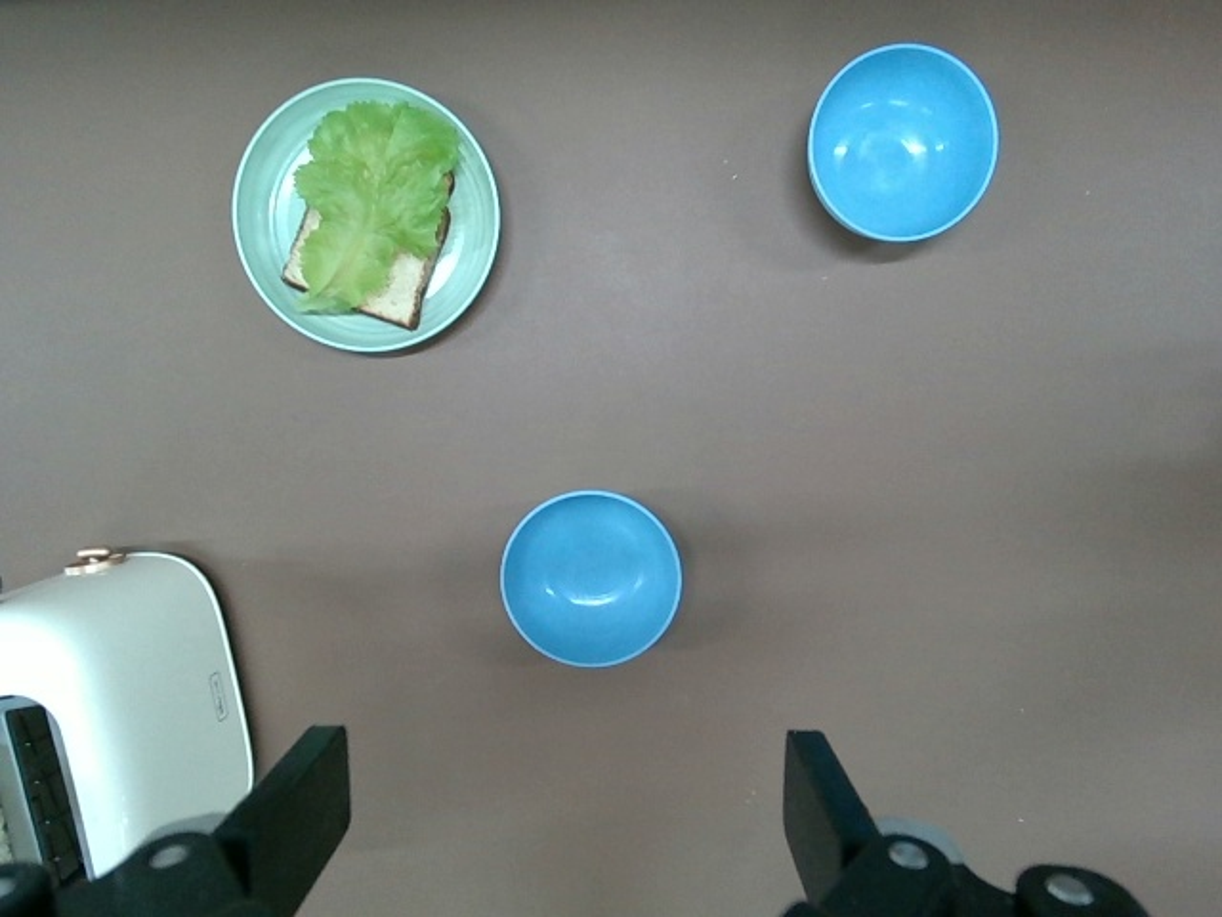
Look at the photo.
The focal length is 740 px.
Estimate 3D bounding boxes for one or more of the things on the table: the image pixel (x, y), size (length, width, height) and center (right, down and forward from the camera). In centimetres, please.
blue bowl: [904, 142], [12.7, 12.7, 4.1], [20.9, -22.7, 54.1] cm
light green plate: [268, 213], [19.7, 19.7, 1.8], [-18.4, -18.2, 56.2] cm
blue bowl: [590, 577], [13.1, 12.9, 4.4], [-1.5, 9.0, 57.7] cm

